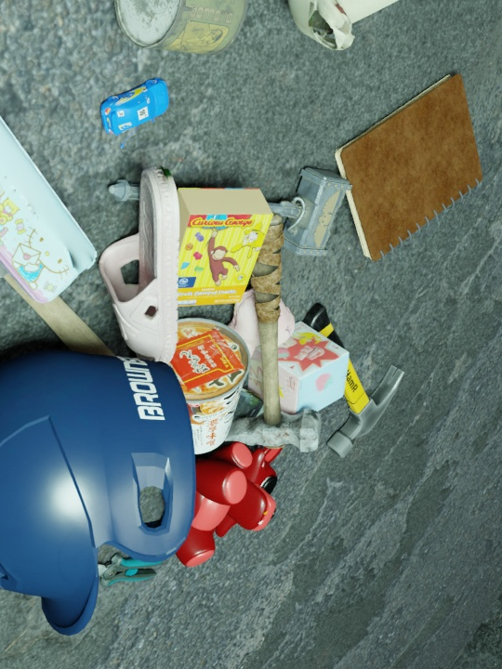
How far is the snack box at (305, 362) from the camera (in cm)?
111.9
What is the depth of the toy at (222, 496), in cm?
114.2
